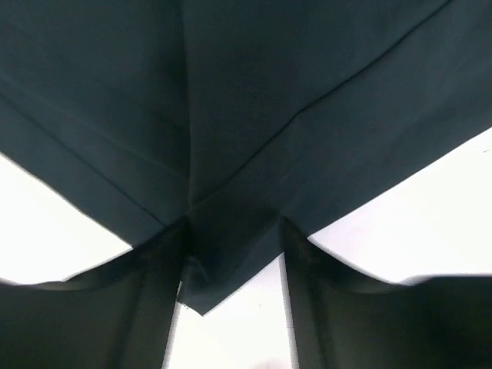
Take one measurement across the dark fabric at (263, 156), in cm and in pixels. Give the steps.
Actual size ≈ 20.3 cm
Endpoints: (9, 156), (440, 156)
Size in the image = 440 - 9 = 431 px
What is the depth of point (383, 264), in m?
0.20
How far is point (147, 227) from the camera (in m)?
0.15
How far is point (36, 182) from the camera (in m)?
0.14
